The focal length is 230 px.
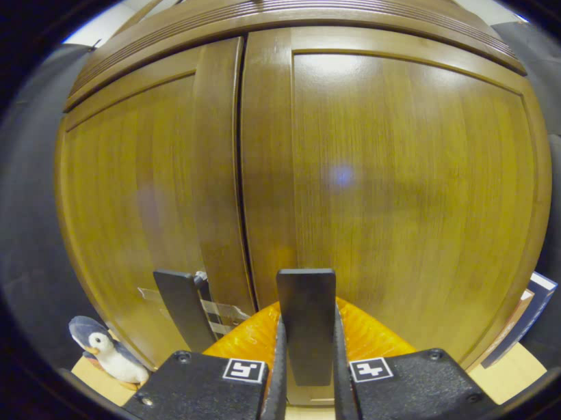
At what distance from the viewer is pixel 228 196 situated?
132mm

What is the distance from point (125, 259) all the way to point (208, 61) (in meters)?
0.201

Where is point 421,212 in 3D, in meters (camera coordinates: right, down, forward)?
(0.092, 0.001, 0.122)

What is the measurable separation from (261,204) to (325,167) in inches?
1.79

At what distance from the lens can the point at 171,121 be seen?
0.131 m

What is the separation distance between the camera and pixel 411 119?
0.364ft

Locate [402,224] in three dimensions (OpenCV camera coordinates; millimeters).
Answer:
(79, 10, 126)

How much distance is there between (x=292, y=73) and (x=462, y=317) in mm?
276

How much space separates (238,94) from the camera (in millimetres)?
118

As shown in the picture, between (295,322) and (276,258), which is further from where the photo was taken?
(276,258)

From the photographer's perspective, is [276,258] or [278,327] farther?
[276,258]

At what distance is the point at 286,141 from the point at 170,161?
0.083 meters

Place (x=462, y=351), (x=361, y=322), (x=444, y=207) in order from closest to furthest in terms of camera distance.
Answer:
(x=361, y=322), (x=444, y=207), (x=462, y=351)

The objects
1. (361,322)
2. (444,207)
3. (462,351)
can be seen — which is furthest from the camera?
(462,351)

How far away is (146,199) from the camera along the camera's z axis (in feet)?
0.482

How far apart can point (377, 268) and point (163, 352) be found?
30.3cm

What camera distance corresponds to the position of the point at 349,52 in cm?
10.7

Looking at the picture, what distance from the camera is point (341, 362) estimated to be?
65 mm

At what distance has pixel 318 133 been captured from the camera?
123mm

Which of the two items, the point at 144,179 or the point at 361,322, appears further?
the point at 144,179

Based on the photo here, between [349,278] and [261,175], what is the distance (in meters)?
0.098

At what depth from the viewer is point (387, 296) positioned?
0.139 meters

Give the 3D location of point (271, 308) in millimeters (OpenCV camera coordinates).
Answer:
(-7, 70, 126)
